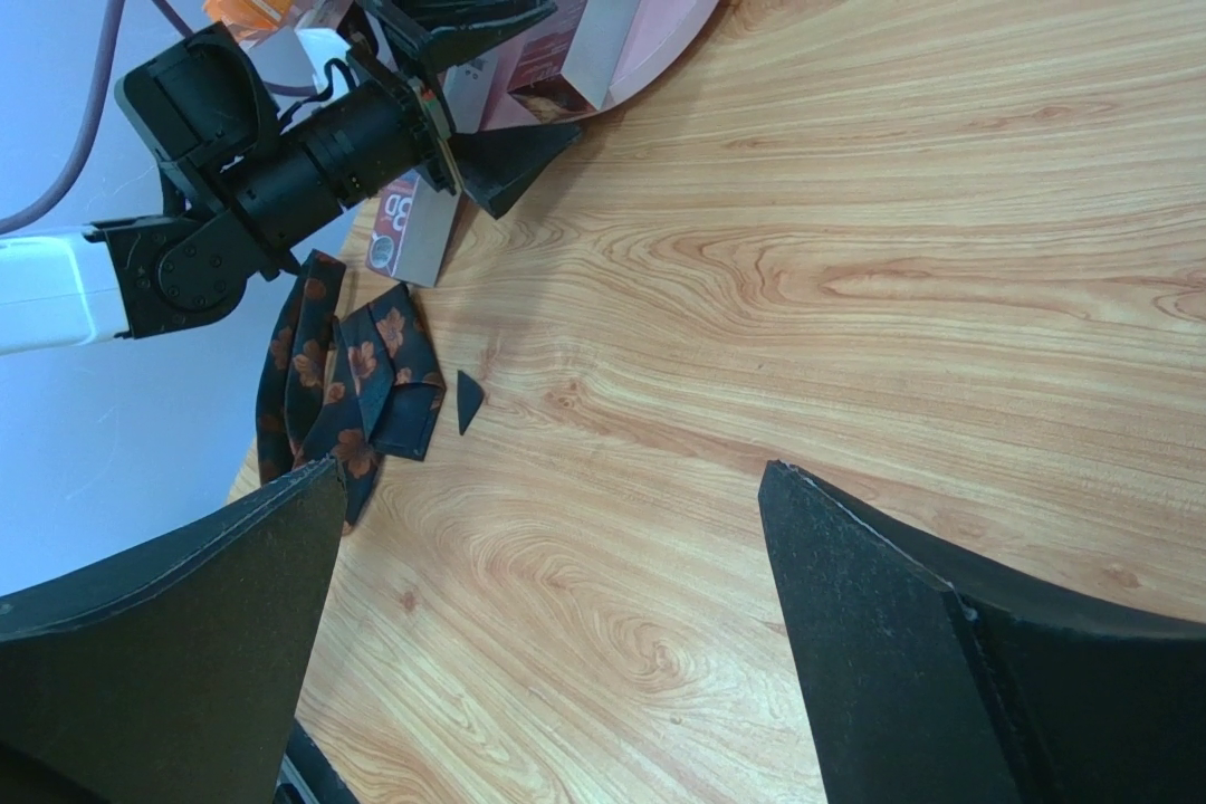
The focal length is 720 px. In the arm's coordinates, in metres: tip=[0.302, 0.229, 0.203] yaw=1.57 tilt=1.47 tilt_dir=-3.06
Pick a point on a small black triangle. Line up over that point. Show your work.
Small black triangle: pixel (468, 389)
Going straight down, the gripper lands at: (883, 642)
Offset right in the image: about -0.236 m
Offset up in the image: about 0.210 m
Image right, in the arm's axes = (cos(yaw), sin(yaw)) = (cos(1.57), sin(1.57)) = (0.001, 1.000)
Image up, in the arm's axes = (-sin(yaw), cos(yaw)) = (-1.000, 0.001)
Move = offset right * image right + offset up * image up = -0.236 * (0.001, 1.000) + 0.210 * (-1.000, 0.001) = (-0.210, -0.236) m
New position = tip + move = (0.302, 0.229) + (-0.210, -0.236) = (0.092, -0.007) m
Distance to move = sqrt((-0.210)^2 + (-0.236)^2) = 0.316 m
Lined up already (within 0.02 m)? 0.316 >= 0.02, so no
